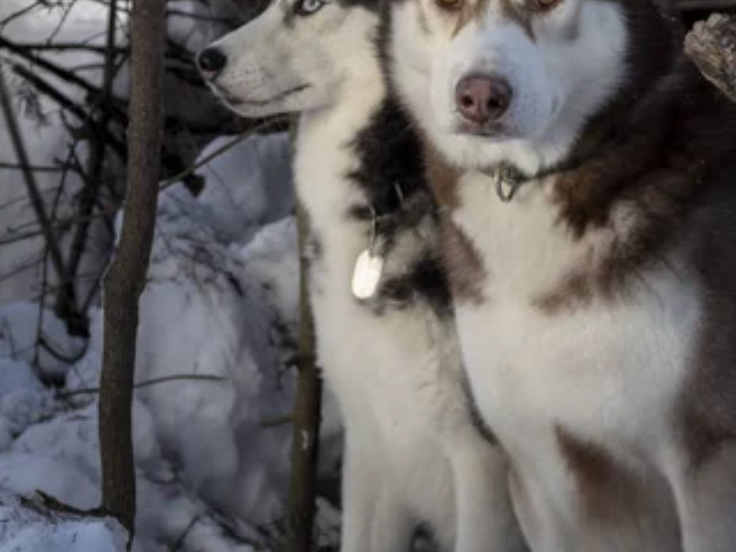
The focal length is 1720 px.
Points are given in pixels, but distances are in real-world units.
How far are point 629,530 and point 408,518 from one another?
2.46 ft

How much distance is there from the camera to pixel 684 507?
137 inches

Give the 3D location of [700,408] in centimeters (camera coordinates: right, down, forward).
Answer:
(65, 26, 342)

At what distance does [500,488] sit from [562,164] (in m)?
0.92

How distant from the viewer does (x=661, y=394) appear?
3.41m

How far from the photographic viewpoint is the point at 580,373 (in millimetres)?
3432

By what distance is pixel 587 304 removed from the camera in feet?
11.2

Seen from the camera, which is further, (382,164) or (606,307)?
(382,164)

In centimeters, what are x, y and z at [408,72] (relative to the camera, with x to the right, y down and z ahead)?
(9, -43, 367)

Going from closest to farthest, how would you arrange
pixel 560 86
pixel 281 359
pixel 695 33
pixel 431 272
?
pixel 695 33, pixel 560 86, pixel 431 272, pixel 281 359

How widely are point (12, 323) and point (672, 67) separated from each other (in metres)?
2.58

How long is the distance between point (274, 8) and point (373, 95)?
337 mm

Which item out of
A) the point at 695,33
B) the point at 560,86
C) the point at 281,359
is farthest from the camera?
the point at 281,359

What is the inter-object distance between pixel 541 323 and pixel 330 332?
79 centimetres

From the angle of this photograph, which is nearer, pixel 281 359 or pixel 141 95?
pixel 141 95

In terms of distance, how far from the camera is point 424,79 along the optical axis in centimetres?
362

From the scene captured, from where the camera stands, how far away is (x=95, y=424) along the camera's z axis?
15.1 ft

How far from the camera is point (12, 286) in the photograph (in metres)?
5.98

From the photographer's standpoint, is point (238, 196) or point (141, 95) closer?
point (141, 95)

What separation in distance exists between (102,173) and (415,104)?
2.31 meters

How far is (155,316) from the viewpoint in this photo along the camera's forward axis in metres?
4.90

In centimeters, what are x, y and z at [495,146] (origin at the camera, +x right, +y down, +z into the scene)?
(26, -26, 350)

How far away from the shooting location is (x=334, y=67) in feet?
13.4
